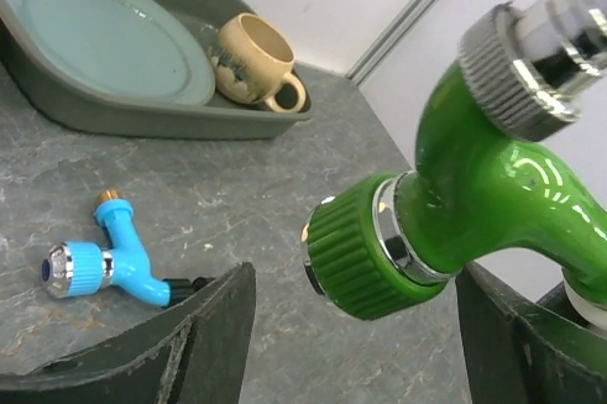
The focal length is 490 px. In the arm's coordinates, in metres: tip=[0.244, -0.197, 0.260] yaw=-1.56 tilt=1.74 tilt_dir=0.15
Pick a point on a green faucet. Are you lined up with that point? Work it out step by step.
Green faucet: pixel (491, 200)
Spot straight below the gripper: below the image
Error right in the image: about -0.008 m
Error up in the image: about -0.026 m, ignoring height (the point only appears above the landing spot because of the viewpoint)
Image right, in the arm's axes = (cos(yaw), sin(yaw)) = (cos(-1.56), sin(-1.56)) = (0.011, -1.000)
Image up, in the arm's axes = (-sin(yaw), cos(yaw)) = (1.000, 0.011)
Move = error right * image right + error up * image up = -0.008 * (0.011, -1.000) + (-0.026) * (1.000, 0.011) = (-0.026, 0.008) m
New position = tip + move = (0.244, -0.197) + (-0.026, 0.008) = (0.218, -0.189) m
Distance to move = sqrt((-0.026)^2 + 0.008^2) = 0.027 m
Lined up (within 0.02 m)? 0.027 >= 0.02, so no
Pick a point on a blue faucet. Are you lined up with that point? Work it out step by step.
Blue faucet: pixel (115, 261)
Spot straight below the gripper: below the image
Error right in the image: about -0.052 m
Error up in the image: about 0.147 m
Image right, in the arm's axes = (cos(yaw), sin(yaw)) = (cos(-1.56), sin(-1.56)) = (0.011, -1.000)
Image up, in the arm's axes = (-sin(yaw), cos(yaw)) = (1.000, 0.011)
Move = error right * image right + error up * image up = -0.052 * (0.011, -1.000) + 0.147 * (1.000, 0.011) = (0.146, 0.054) m
New position = tip + move = (0.244, -0.197) + (0.146, 0.054) = (0.390, -0.143) m
Distance to move = sqrt(0.146^2 + 0.054^2) = 0.156 m
Lined up (within 0.02 m)? 0.156 >= 0.02, so no
